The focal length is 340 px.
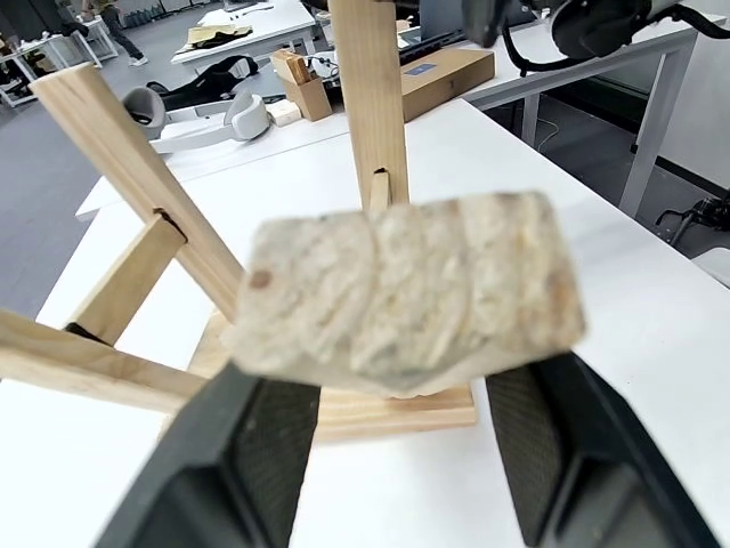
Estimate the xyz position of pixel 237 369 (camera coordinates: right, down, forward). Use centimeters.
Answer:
(-2.8, 1.4, 6.5)

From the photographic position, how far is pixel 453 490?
8.43 inches

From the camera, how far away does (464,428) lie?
0.24 m

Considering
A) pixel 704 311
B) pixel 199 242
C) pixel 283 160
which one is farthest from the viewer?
pixel 283 160

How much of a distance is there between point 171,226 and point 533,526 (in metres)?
0.20

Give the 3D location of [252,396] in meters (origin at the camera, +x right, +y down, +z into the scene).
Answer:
(-0.023, 0.018, 0.061)

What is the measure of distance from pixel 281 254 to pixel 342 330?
1.8cm

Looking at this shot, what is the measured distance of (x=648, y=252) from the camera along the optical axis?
311mm

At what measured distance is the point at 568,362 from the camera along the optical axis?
66 millimetres

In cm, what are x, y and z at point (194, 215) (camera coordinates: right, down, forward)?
(-10.3, -4.2, 18.6)

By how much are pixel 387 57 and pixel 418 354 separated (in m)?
0.15

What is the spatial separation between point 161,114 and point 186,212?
0.66 m

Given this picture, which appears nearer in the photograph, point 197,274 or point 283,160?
point 197,274

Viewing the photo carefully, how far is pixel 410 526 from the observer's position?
8.11 inches

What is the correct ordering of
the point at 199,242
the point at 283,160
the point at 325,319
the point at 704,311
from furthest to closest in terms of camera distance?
1. the point at 283,160
2. the point at 704,311
3. the point at 199,242
4. the point at 325,319

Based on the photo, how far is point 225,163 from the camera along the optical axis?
586mm

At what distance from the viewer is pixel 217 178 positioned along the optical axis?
0.55m

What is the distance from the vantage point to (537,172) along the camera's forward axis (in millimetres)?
414

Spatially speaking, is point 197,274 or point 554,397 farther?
point 197,274

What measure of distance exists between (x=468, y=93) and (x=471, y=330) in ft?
2.25

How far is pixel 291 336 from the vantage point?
5.7cm

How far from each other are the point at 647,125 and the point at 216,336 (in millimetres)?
1028

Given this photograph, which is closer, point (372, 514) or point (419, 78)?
point (372, 514)
